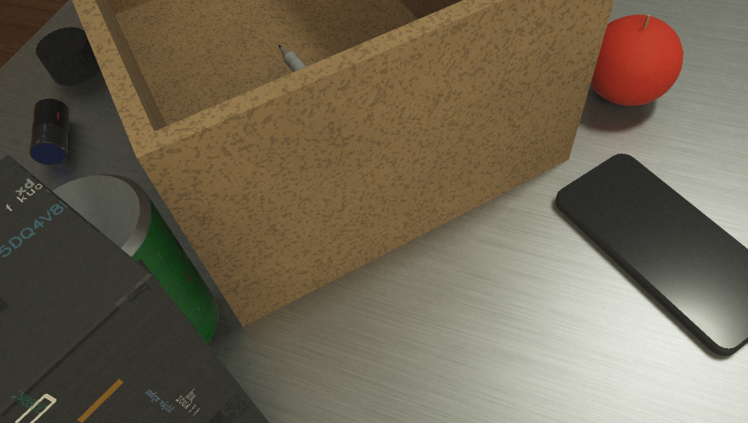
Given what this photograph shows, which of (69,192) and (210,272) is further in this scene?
(210,272)

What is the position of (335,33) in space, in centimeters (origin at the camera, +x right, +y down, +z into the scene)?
(-3.4, -16.0, 54.5)

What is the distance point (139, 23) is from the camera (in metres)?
0.58

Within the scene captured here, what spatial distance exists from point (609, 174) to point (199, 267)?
0.29 meters

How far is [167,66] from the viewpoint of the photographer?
0.54 metres

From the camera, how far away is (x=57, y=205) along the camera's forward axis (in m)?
0.18

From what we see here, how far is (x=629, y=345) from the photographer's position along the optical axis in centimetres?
36.3

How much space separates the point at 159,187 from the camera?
269mm

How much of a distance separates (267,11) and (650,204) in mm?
377

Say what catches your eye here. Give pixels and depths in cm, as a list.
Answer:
- cap (68, 56): 51.6 cm
- phone (665, 248): 38.9 cm

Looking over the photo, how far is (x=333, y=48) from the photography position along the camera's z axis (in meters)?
0.53

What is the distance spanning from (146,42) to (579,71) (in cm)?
39.1

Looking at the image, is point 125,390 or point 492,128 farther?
point 492,128

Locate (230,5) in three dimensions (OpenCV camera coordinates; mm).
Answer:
(-137, -197, 580)

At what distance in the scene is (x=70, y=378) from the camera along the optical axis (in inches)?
6.43

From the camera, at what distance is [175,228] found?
439 millimetres

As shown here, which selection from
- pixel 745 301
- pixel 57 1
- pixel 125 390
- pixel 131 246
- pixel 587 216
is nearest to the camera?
pixel 125 390

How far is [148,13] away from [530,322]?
0.46 m
